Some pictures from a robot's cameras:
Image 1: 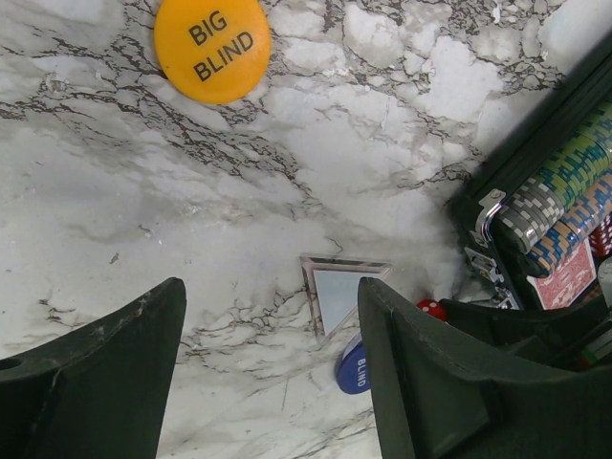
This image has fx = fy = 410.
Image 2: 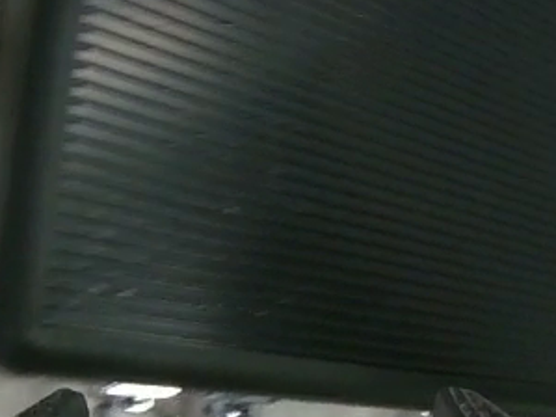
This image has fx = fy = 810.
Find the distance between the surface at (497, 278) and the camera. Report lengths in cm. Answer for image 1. 28.9
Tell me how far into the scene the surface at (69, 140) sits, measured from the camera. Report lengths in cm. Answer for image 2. 22.0
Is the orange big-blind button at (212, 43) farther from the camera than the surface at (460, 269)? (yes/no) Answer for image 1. no
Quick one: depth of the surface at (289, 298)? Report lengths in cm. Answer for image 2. 25.6
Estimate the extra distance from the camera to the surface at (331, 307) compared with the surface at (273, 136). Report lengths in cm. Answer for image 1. 6.6
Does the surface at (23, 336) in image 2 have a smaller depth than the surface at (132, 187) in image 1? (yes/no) no
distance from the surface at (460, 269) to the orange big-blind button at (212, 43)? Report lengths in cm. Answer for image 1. 24.3
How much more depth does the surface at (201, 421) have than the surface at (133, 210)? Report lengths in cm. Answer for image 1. 7.4
